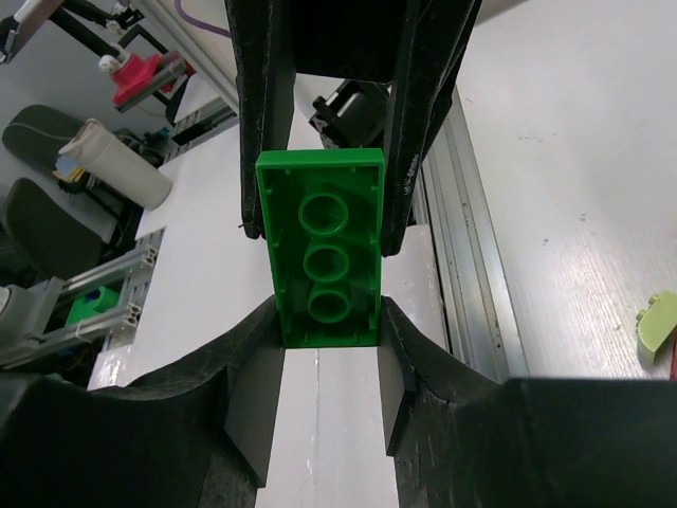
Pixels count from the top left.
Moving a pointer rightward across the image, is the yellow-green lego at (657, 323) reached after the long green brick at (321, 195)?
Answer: yes
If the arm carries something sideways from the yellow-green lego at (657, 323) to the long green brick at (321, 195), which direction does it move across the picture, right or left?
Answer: left
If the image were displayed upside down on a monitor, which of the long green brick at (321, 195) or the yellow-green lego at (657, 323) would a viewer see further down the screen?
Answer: the long green brick
